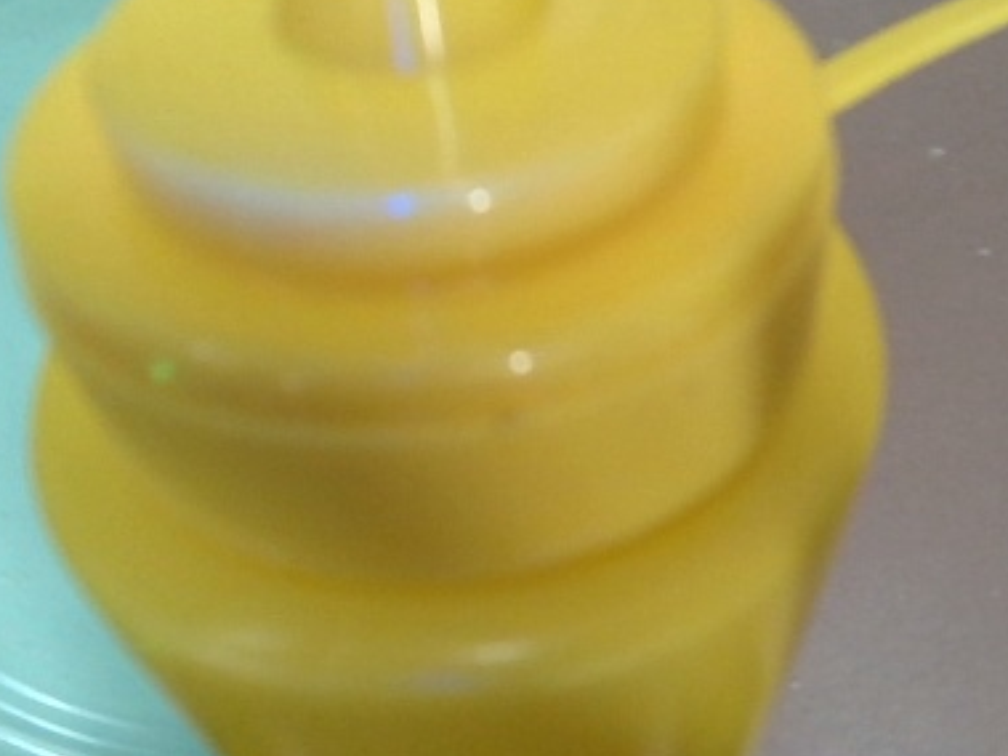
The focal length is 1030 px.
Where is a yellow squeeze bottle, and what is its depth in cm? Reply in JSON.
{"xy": [458, 424], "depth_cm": 14.5}
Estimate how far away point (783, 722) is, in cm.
24.8
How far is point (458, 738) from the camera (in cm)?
11.2
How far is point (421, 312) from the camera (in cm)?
14.8
